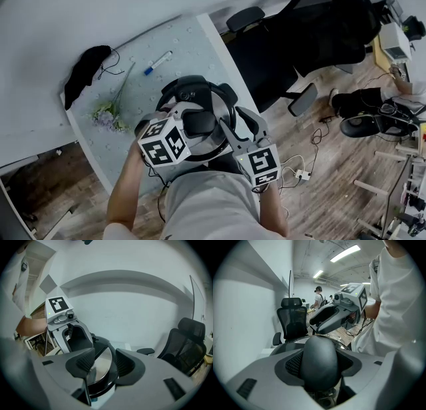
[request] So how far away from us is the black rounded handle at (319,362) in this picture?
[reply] 6.3 centimetres
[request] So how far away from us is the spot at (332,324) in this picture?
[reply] 11.0 centimetres
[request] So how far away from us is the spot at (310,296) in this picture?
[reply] 400.2 centimetres
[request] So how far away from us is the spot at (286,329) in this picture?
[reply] 77.4 centimetres
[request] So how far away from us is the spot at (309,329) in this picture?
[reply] 197.3 centimetres
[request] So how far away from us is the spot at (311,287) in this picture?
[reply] 381.1 centimetres
